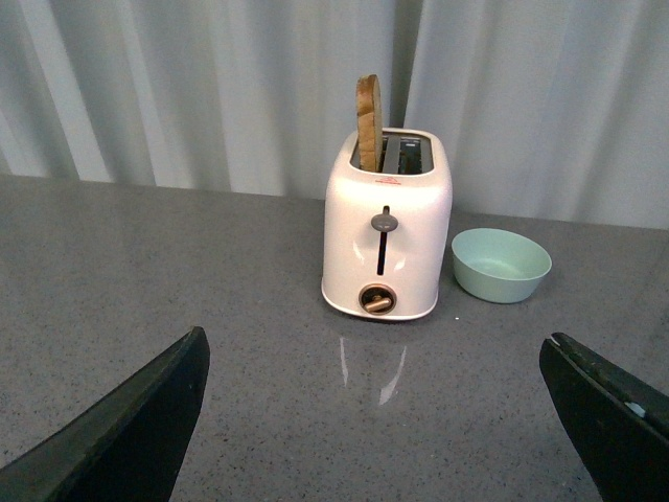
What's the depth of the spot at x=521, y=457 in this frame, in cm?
33.0 centimeters
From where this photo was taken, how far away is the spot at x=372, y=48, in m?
0.590 meters
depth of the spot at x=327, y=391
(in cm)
38.3 centimeters
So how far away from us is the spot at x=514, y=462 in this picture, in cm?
32.6 centimeters
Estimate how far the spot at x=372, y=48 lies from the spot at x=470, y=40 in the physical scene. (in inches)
5.4 inches
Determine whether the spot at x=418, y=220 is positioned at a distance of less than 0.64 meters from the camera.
yes
